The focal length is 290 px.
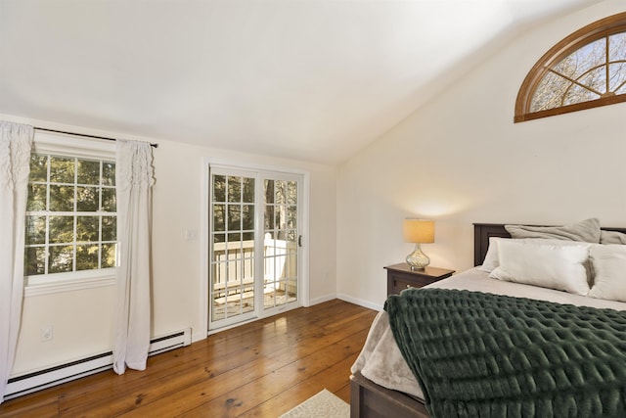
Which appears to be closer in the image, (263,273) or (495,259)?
(495,259)

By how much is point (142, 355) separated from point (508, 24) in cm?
442

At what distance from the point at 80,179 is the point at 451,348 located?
303 cm

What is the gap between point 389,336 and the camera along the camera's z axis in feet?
4.78

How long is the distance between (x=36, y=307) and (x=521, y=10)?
4.67m

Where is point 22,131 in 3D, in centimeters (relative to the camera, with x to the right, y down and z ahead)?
(-214, -57, 210)

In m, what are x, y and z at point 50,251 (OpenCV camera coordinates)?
(-2.16, 0.35, 2.35)

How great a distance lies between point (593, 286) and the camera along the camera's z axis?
186 centimetres

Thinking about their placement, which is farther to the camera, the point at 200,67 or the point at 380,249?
the point at 380,249

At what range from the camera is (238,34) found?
2.00 meters

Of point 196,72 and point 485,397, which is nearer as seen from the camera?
point 485,397

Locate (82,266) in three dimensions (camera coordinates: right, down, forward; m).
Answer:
(-2.02, 0.51, 2.50)

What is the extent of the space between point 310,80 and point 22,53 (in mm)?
1959

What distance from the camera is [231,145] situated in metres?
3.20

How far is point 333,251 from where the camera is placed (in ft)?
14.6

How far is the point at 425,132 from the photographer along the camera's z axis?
3.50m

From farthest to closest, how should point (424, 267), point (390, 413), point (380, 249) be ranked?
point (380, 249)
point (424, 267)
point (390, 413)

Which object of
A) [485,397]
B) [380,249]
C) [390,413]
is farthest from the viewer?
[380,249]

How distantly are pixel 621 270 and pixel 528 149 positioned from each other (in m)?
1.40

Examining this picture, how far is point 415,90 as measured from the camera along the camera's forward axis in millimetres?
3162

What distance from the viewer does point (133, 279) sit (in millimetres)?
2521

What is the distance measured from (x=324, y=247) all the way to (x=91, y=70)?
327cm

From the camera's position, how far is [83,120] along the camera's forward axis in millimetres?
2334
